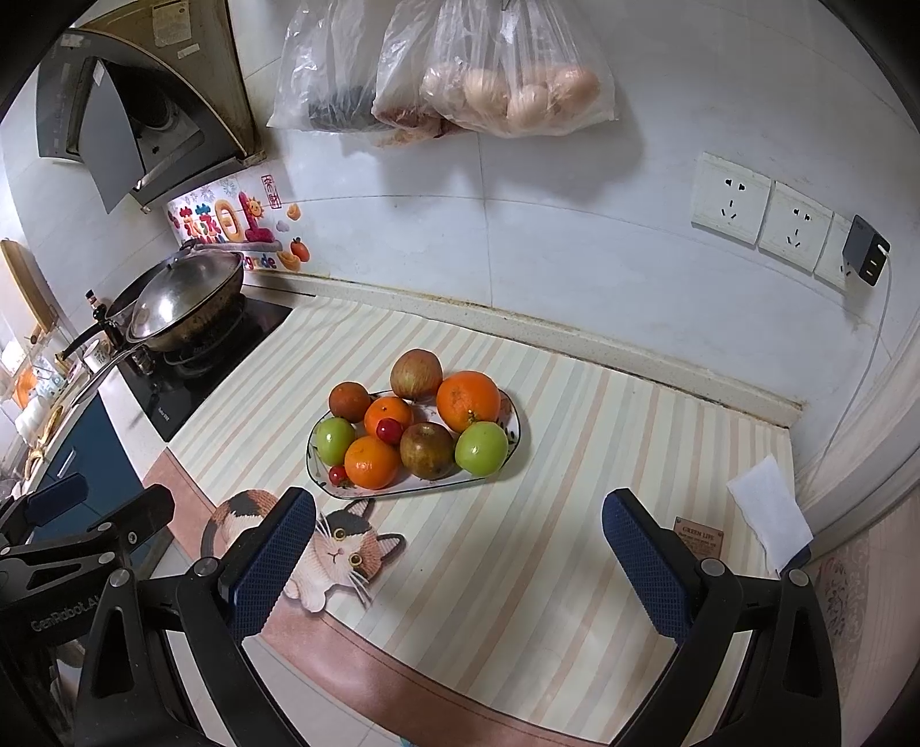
Operator: Would moving the green fruit seen at <480, 452> rightward in the camera view bring it horizontally closer to the paper tag seen at <704, 541>?
Robot: Yes.
Operator: Trimming the picture from its right side, which would disappear sooner: the green fruit seen at <480, 452> or the paper tag seen at <704, 541>?
Robot: The paper tag.
